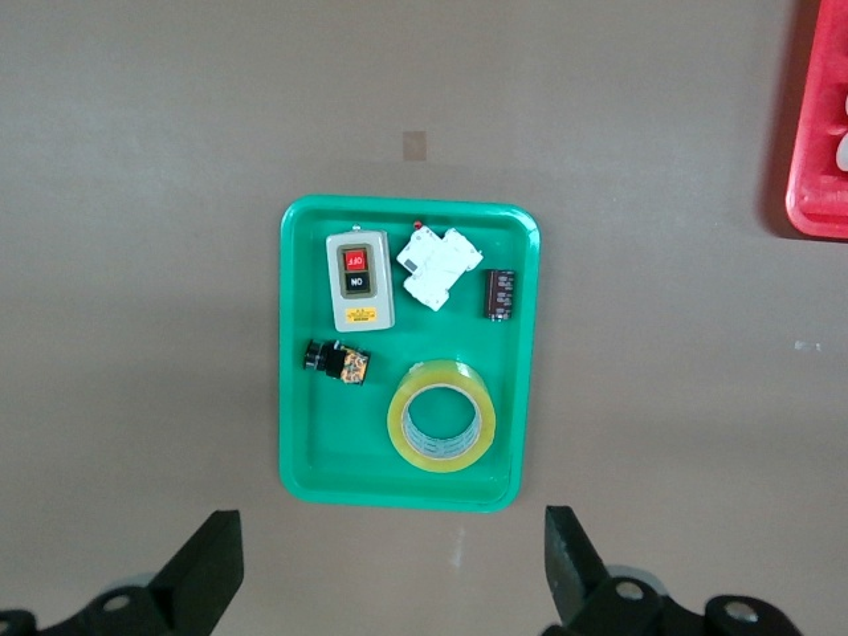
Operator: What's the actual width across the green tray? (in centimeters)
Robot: 26.2 centimeters
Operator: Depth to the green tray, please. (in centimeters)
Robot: 58.6 centimeters
